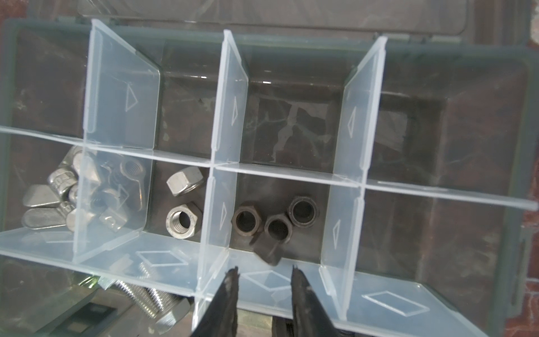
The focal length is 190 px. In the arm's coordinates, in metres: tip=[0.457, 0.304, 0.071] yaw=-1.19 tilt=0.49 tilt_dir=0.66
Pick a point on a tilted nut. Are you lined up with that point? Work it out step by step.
Tilted nut: pixel (267, 253)
Going straight down, the gripper lands at: (268, 245)
Error right in the image ≈ -0.002 m
Error up in the image ≈ -0.005 m
Image right, in the arm's axes = (cos(yaw), sin(yaw)) = (cos(-1.19), sin(-1.19)) = (0.372, -0.928)
Image up, in the arm's axes = (-sin(yaw), cos(yaw)) = (0.928, 0.372)
Move = error right · image right + error up · image up = -0.002 · (0.372, -0.928) + (-0.005) · (0.928, 0.372) = (-0.005, 0.000) m
Goal = tip + move = (0.457, 0.304) + (-0.005, 0.000) = (0.452, 0.304) m
Length of the move = √((-0.005)² + 0.000²) = 0.005 m
Lined up (within 0.02 m)? 0.005 < 0.02, so yes
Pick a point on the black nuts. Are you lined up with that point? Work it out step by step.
Black nuts: pixel (274, 222)
Going straight down, the gripper lands at: (268, 245)
Error right in the image ≈ 0.003 m
Error up in the image ≈ 0.015 m
Image right, in the arm's axes = (cos(yaw), sin(yaw)) = (cos(-1.19), sin(-1.19)) = (0.372, -0.928)
Image up, in the arm's axes = (-sin(yaw), cos(yaw)) = (0.928, 0.372)
Move = error right · image right + error up · image up = 0.003 · (0.372, -0.928) + 0.015 · (0.928, 0.372) = (0.015, 0.003) m
Goal = tip + move = (0.457, 0.304) + (0.015, 0.003) = (0.472, 0.307) m
Length of the move = √(0.015² + 0.003²) = 0.015 m
Lined up (within 0.02 m)? 0.015 < 0.02, so yes
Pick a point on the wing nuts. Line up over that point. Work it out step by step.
Wing nuts: pixel (58, 201)
Going straight down, the gripper lands at: (268, 245)
Error right in the image ≈ -0.148 m
Error up in the image ≈ 0.030 m
Image right, in the arm's axes = (cos(yaw), sin(yaw)) = (cos(-1.19), sin(-1.19)) = (0.372, -0.928)
Image up, in the arm's axes = (-sin(yaw), cos(yaw)) = (0.928, 0.372)
Move = error right · image right + error up · image up = -0.148 · (0.372, -0.928) + 0.030 · (0.928, 0.372) = (-0.027, 0.149) m
Goal = tip + move = (0.457, 0.304) + (-0.027, 0.149) = (0.430, 0.453) m
Length of the move = √((-0.027)² + 0.149²) = 0.151 m
Already lined up (within 0.02 m)? 0.151 ≥ 0.02, so no
